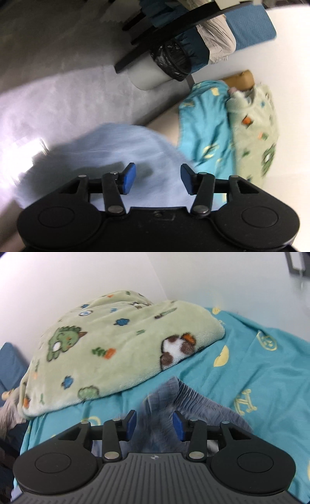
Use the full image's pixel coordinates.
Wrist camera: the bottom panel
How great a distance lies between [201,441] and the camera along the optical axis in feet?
0.223

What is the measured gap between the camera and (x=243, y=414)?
0.587ft

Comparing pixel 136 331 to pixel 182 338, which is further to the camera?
pixel 136 331

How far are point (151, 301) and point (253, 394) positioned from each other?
0.947 meters

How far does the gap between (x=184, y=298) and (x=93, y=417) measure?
2.491 ft

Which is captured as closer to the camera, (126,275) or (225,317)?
(225,317)

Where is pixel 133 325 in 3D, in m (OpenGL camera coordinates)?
(-0.074, 0.178, -0.456)

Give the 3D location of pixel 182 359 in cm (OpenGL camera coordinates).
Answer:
(6.3, 4.5, -33.2)

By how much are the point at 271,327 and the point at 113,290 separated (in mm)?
912

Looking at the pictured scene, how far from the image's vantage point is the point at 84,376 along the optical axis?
1.238 feet

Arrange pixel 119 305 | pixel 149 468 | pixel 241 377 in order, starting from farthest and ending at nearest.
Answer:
pixel 119 305
pixel 241 377
pixel 149 468

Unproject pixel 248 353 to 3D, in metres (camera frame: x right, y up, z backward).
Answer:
(0.185, 0.051, -0.245)

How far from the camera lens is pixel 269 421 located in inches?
5.87

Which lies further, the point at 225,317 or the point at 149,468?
the point at 225,317

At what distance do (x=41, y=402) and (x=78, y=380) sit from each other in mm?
209

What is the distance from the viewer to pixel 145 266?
775 millimetres

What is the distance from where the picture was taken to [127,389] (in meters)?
0.363

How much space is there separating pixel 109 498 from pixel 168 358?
1.011ft

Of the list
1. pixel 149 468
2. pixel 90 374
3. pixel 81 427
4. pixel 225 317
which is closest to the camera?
pixel 149 468

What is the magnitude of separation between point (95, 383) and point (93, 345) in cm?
13.8

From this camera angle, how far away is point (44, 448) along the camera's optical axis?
0.160 feet

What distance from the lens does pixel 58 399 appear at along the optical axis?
384 mm

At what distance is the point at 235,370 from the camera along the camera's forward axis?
0.772 feet
